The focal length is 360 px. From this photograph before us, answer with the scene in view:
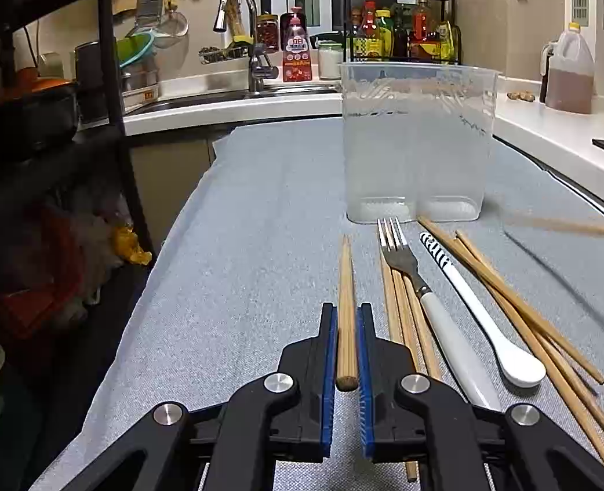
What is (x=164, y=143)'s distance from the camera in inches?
31.25

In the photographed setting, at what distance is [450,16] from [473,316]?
126.5cm

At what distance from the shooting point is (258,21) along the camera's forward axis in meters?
1.124

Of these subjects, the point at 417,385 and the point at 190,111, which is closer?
the point at 417,385

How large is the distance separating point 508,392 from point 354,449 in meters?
0.091

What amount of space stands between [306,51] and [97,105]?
727 mm

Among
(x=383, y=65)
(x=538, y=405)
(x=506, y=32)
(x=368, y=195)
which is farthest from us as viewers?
(x=506, y=32)

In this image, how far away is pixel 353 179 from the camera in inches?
12.94

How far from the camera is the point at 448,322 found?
0.659ft

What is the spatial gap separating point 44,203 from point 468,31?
4.277 ft

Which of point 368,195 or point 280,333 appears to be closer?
point 280,333

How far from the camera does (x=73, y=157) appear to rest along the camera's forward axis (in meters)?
0.594

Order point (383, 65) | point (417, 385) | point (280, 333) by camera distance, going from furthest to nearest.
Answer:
point (383, 65), point (280, 333), point (417, 385)

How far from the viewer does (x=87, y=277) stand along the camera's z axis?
740 mm

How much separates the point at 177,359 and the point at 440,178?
0.904 ft

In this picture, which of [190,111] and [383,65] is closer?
[383,65]

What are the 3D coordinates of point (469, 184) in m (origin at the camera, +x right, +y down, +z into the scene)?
(0.165, -0.060, 0.321)

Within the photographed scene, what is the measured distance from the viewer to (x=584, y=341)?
0.578 ft

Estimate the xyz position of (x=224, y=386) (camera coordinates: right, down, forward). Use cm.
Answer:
(-4.5, 8.0, 18.9)

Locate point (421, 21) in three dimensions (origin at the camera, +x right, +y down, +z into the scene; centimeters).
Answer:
(38.6, -76.4, 98.8)

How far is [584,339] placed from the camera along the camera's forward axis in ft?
0.580

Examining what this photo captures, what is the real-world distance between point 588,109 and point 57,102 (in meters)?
1.255

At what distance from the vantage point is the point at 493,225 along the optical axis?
319 millimetres
